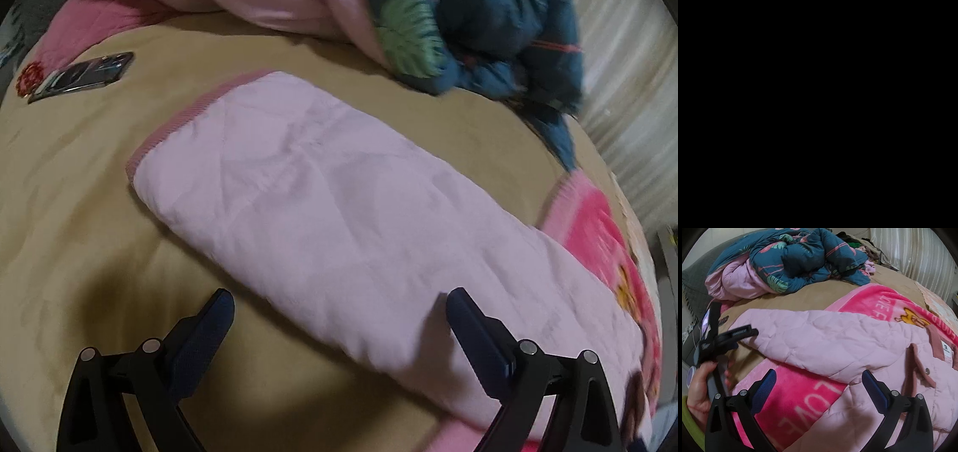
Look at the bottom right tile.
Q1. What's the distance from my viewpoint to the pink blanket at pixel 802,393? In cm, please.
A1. around 16.7 cm

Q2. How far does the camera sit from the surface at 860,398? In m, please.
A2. around 0.130 m

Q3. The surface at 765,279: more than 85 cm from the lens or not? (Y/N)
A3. N

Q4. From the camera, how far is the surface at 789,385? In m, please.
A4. around 0.178 m

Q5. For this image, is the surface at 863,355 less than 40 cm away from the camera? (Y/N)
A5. Y

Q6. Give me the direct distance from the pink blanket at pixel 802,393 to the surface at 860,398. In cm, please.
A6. around 9.7 cm

